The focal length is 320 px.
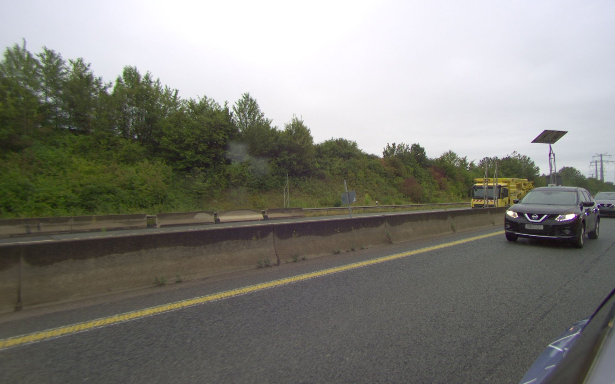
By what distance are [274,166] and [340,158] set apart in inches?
585

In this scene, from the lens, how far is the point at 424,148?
6553 cm

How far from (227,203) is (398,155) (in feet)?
126

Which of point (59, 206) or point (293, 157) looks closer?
point (59, 206)

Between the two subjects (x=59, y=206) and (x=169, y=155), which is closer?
(x=59, y=206)

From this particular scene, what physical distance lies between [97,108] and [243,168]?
14263mm

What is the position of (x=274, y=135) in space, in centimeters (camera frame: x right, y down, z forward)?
(-361, -634, 3963)

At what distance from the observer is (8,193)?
804 inches

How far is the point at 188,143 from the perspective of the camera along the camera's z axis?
30.8 m

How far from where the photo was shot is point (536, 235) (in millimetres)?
8778

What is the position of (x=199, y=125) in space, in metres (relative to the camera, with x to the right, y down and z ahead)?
(-10.40, -6.00, 31.76)

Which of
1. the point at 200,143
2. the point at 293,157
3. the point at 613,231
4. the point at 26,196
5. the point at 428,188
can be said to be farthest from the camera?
the point at 428,188

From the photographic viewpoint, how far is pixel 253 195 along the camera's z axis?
34525 mm

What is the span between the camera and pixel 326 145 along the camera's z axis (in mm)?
52462

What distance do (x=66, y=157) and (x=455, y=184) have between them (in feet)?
203

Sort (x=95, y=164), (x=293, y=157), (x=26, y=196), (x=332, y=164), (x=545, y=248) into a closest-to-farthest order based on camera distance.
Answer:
(x=545, y=248) → (x=26, y=196) → (x=95, y=164) → (x=293, y=157) → (x=332, y=164)

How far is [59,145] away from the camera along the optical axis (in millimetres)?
26545

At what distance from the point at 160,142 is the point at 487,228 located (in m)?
27.8

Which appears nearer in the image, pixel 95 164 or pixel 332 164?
pixel 95 164

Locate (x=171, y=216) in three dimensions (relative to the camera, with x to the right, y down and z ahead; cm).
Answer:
(-902, 189, 2181)

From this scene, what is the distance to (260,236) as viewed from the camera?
6.45 metres

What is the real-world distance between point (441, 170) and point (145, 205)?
5700 centimetres

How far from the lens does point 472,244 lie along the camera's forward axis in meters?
8.89
